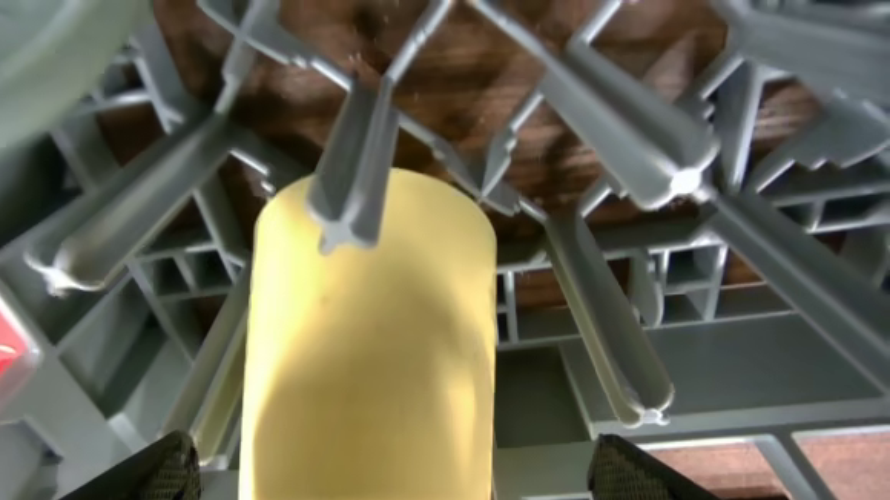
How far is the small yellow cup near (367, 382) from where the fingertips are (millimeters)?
18
